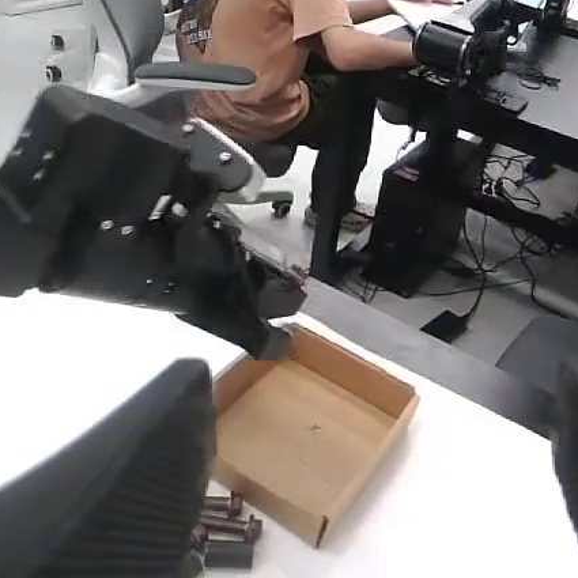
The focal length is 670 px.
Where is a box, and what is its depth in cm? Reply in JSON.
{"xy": [278, 507], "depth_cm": 50.4}
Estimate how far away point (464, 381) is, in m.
0.685
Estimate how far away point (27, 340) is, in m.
0.620
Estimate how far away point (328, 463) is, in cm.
56.7
